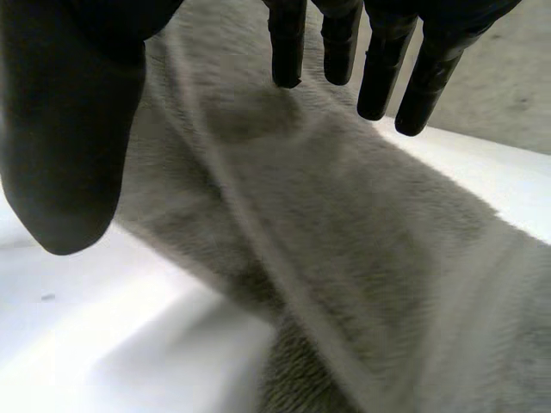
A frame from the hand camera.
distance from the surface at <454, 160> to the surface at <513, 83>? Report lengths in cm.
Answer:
about 18.6 cm
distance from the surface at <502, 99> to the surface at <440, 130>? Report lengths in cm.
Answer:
about 10.8 cm
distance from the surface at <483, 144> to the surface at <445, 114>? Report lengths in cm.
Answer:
about 9.2 cm
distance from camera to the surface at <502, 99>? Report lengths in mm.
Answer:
about 588 mm
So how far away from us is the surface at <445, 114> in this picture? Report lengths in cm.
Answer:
about 64.3 cm
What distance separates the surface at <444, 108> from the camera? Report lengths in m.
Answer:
about 0.641 m
